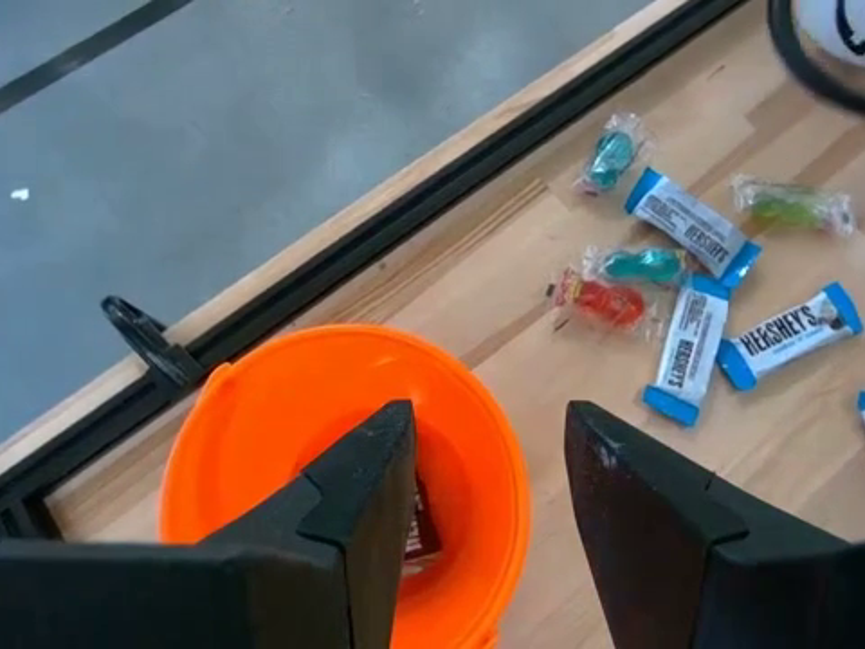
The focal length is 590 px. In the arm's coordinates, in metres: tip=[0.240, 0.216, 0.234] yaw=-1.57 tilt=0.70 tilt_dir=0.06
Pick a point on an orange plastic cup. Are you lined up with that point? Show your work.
Orange plastic cup: at (285, 399)
Spot straight below the gripper: (485, 494)
Error right in the image ≈ -0.090 m
Error up in the image ≈ 0.042 m
Image right, in the arm's axes = (cos(yaw), sin(yaw)) = (cos(-1.57), sin(-1.57)) = (0.001, -1.000)
Image up, in the arm's axes = (-sin(yaw), cos(yaw)) = (1.000, 0.001)
Move = error right × image right + error up × image up = -0.090 × (0.001, -1.000) + 0.042 × (1.000, 0.001) = (0.042, 0.090) m
Goal = tip + move = (0.240, 0.216) + (0.042, 0.090) = (0.282, 0.306) m
Length of the move = √(0.042² + 0.090²) = 0.099 m
Lined up (within 0.02 m)? 0.099 ≥ 0.02, so no
